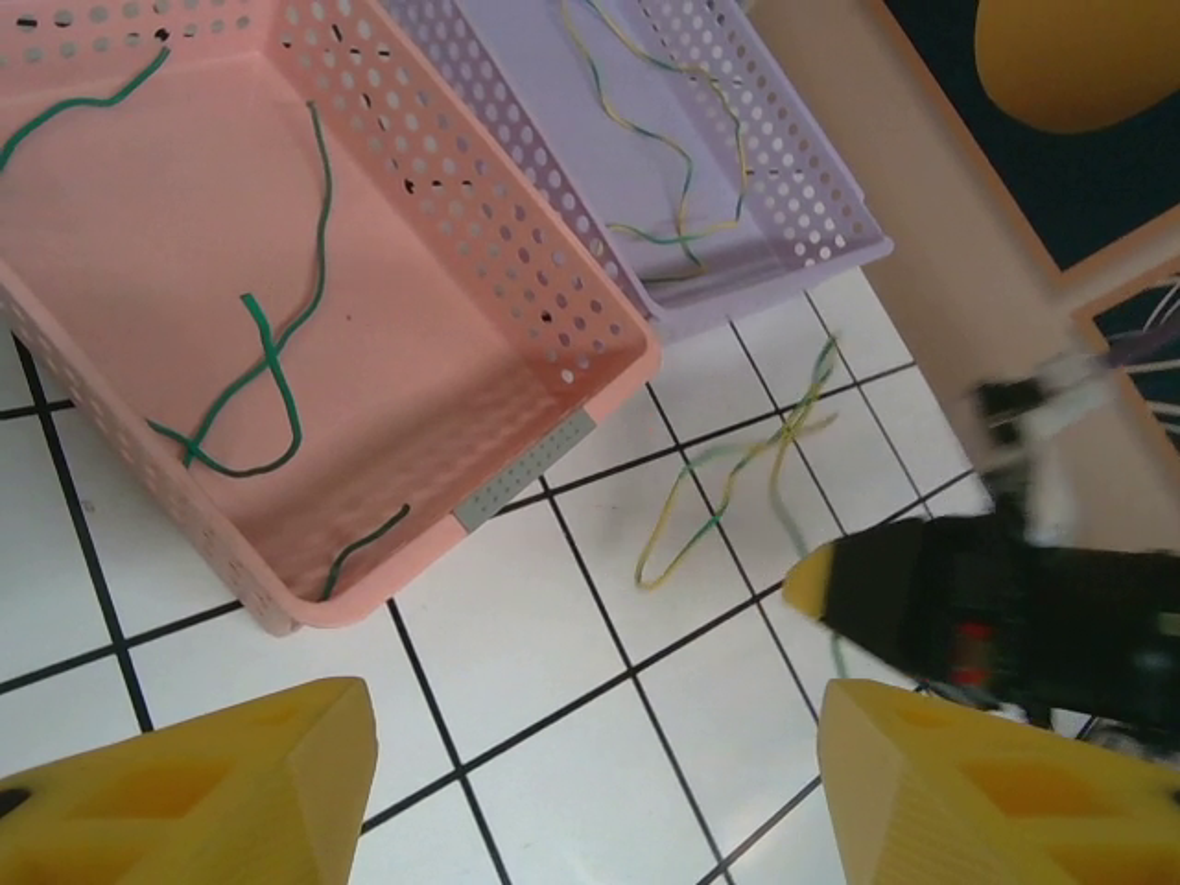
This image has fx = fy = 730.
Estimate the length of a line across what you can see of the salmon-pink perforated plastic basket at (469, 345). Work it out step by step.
Physical size ≈ 21.3 cm
Edges: (76, 403), (446, 87)
Apparent size = √((446 - 76)² + (403 - 87)²) = 487 px
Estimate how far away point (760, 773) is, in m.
0.381
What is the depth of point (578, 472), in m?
0.401
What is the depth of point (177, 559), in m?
0.287
